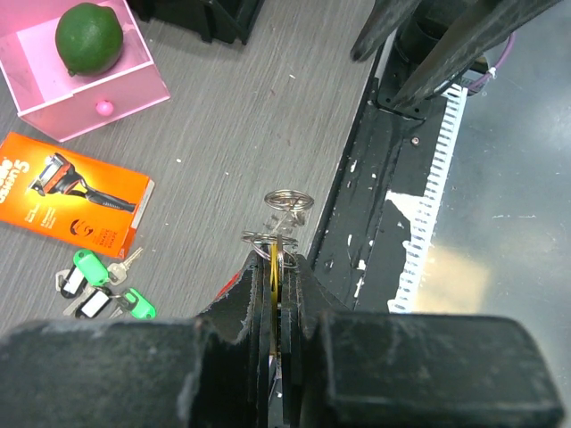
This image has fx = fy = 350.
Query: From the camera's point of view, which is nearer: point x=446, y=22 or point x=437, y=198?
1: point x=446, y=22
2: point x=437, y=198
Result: 1: point x=446, y=22
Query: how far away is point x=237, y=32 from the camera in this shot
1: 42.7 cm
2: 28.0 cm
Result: 1: 42.7 cm
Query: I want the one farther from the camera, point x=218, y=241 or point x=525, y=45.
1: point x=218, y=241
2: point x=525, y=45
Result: 2: point x=525, y=45
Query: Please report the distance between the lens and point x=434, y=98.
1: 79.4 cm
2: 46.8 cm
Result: 2: 46.8 cm
